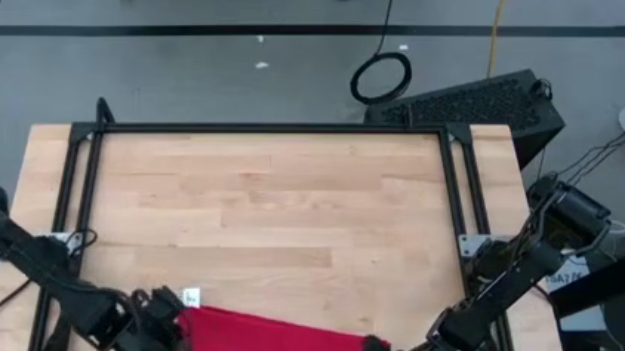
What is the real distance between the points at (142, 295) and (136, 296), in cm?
1.2
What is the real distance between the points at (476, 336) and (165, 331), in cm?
51.2
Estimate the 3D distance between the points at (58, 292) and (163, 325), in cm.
20.0
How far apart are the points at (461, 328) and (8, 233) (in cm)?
69.5
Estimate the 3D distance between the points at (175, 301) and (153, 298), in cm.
4.4
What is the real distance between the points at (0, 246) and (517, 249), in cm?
82.2
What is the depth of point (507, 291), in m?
0.70
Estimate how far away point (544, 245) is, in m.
0.66
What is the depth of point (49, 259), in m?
0.68
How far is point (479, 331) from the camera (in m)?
0.73
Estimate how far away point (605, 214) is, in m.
0.65
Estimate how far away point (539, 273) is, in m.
0.66
